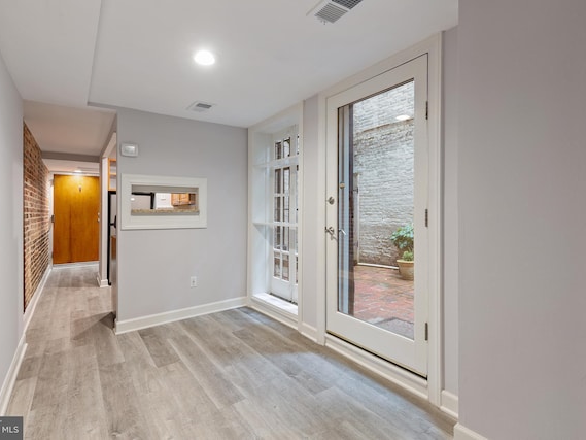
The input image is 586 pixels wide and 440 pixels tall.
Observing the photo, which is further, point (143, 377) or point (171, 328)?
point (171, 328)

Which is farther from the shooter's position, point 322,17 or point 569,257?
point 322,17

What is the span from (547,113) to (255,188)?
3.04 m

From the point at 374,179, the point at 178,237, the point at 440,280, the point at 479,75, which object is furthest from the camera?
the point at 178,237

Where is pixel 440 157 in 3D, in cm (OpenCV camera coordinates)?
(90, -39, 200)

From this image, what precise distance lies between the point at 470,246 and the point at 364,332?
1.26m

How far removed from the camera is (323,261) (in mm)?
2890

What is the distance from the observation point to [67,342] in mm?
2902

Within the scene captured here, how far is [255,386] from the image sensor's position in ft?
7.25

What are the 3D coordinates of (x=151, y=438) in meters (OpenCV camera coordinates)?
(-0.76, 1.17, 1.69)

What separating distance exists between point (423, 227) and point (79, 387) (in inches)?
101

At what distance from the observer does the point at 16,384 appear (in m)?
2.16

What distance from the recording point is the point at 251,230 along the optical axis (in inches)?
158

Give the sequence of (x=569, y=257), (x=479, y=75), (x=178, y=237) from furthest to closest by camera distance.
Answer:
(x=178, y=237)
(x=479, y=75)
(x=569, y=257)

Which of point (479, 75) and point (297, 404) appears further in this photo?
point (297, 404)

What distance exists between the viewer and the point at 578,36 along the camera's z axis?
4.06 feet

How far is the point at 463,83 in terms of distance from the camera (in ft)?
5.24

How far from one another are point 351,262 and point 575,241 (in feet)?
5.15

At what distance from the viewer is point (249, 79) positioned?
8.50 ft

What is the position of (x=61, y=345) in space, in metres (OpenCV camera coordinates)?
(-2.11, 1.14, 2.83)

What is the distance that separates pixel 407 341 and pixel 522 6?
1927 millimetres

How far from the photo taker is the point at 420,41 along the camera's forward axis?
2.06 metres

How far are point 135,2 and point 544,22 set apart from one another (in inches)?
73.4
